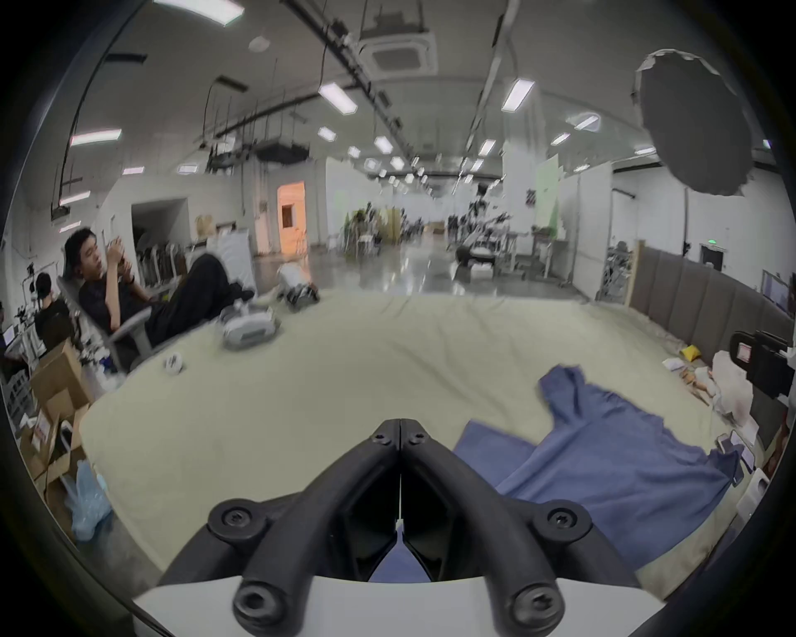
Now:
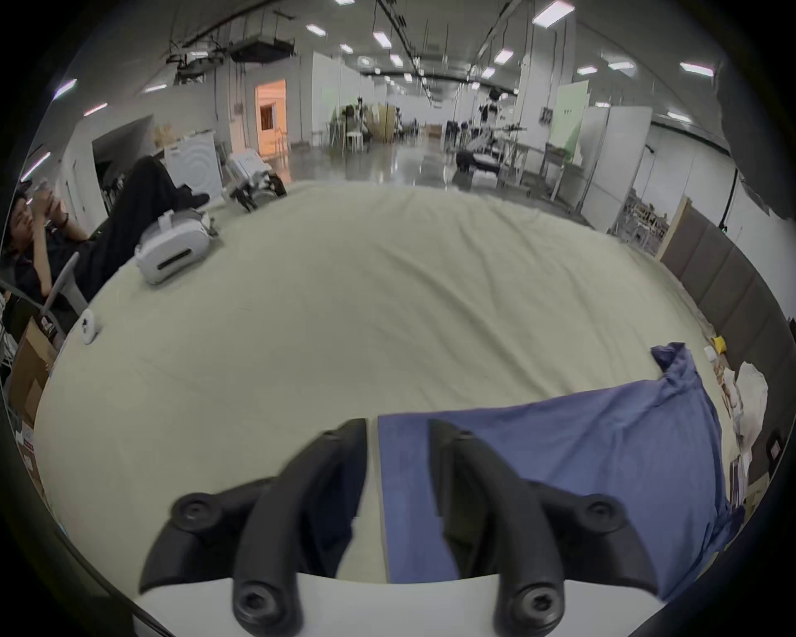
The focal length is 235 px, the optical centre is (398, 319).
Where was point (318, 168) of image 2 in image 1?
[336, 269]
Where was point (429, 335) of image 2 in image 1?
[407, 378]
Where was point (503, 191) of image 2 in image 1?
[499, 280]
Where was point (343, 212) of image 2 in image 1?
[361, 316]
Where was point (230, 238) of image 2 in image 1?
[287, 328]
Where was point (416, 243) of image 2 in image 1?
[406, 334]
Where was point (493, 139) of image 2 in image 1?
[487, 230]
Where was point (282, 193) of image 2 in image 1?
[317, 299]
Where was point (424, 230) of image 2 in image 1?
[412, 326]
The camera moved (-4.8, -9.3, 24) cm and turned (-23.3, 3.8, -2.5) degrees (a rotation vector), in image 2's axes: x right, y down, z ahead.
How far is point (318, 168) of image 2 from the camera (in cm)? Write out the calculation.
Match in image 1: (336, 269)
Lens distortion: too large to triangulate
Estimated depth ≈ 315.7 cm
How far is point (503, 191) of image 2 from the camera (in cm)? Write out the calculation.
Match in image 1: (499, 280)
Lens distortion: too large to triangulate
Estimated depth ≈ 267.0 cm
